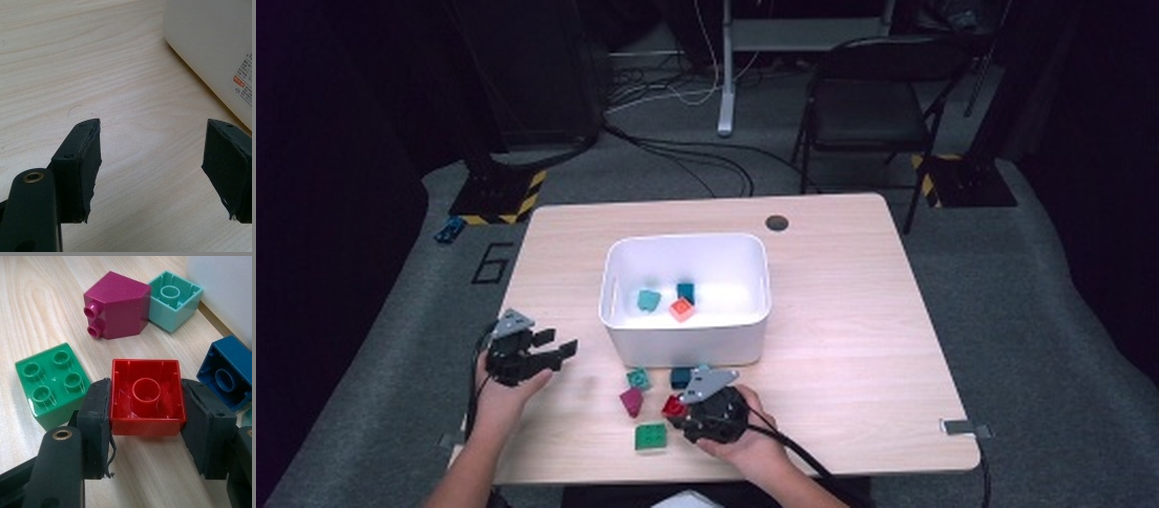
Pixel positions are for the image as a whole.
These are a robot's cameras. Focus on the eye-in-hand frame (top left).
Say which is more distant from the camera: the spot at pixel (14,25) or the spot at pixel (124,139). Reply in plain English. I think the spot at pixel (14,25).
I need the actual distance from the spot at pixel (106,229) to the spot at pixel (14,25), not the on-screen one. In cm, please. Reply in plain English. Somewhere around 21.3 cm.
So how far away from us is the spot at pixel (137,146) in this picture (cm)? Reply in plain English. About 16.2 cm.
